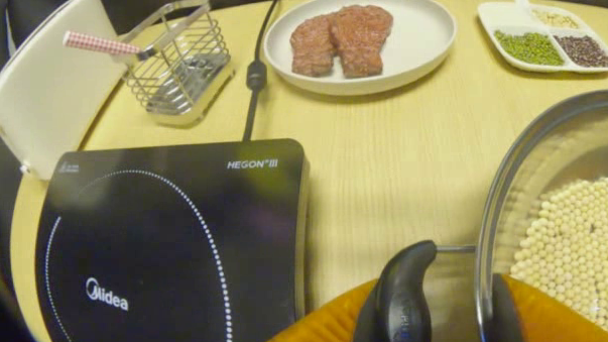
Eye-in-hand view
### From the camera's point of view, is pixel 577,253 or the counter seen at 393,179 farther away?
The counter seen at 393,179.

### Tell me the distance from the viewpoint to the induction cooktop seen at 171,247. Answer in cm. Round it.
19 cm.

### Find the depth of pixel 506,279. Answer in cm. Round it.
12 cm.

